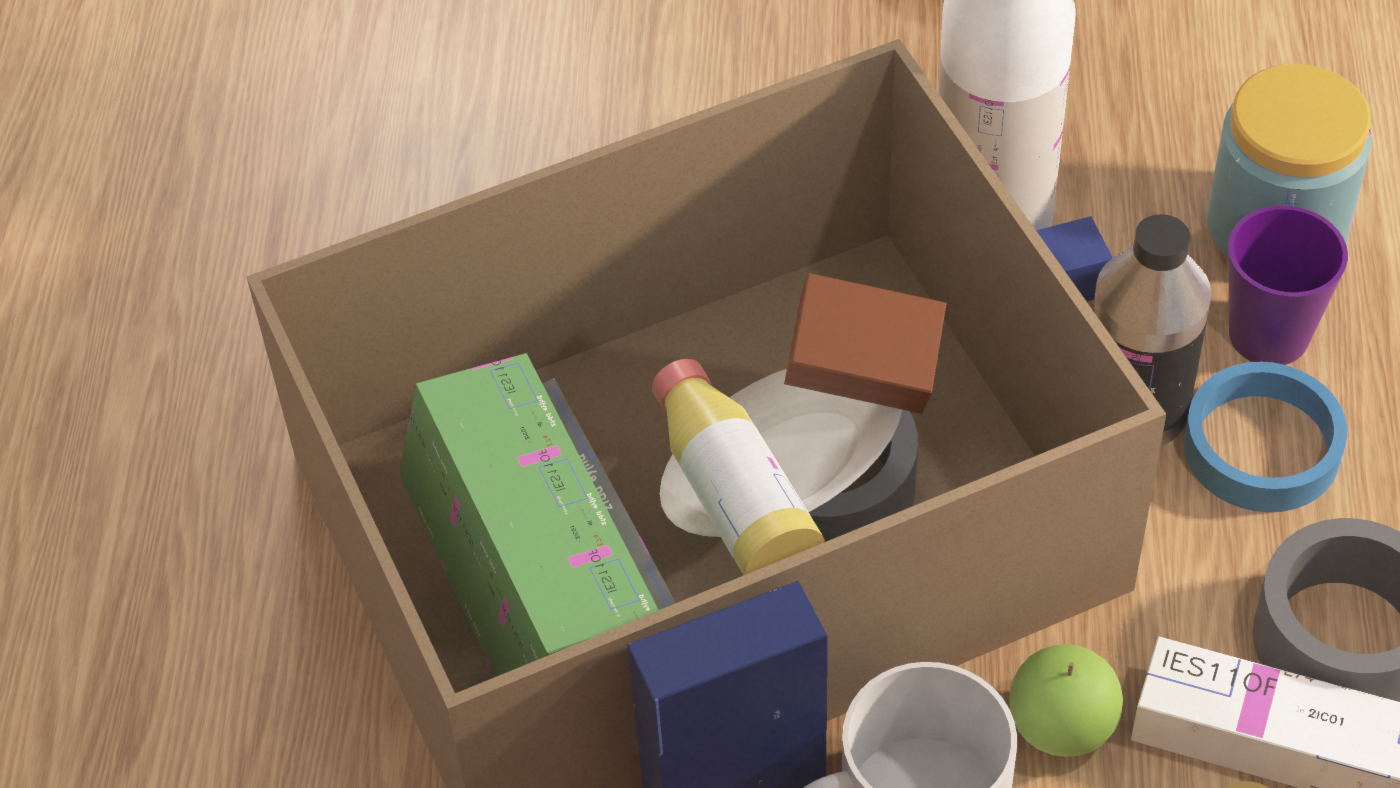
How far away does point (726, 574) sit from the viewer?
5.013 feet

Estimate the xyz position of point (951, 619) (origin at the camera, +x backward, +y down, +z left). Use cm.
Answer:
(-144.6, 12.2, -13.6)

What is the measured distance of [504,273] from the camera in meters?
1.539

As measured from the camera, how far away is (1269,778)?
1440mm

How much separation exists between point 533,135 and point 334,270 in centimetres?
29.9

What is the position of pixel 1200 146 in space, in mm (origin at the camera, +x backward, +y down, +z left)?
(-1714, -159, -322)

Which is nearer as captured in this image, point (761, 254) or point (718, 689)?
point (718, 689)

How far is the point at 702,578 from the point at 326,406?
0.797ft

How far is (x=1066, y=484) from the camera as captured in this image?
1.389 meters

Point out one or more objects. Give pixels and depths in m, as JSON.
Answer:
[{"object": "cup", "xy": [1284, 265], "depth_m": 1.606}]

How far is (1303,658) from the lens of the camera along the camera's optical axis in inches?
56.54

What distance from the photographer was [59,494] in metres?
1.581

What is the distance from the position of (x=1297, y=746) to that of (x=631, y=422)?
1.430 feet

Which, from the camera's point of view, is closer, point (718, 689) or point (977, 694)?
point (718, 689)

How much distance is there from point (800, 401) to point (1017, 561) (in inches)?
6.59

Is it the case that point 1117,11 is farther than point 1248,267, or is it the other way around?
point 1117,11

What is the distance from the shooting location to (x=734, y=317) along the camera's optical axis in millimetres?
1639

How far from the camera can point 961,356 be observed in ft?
5.301
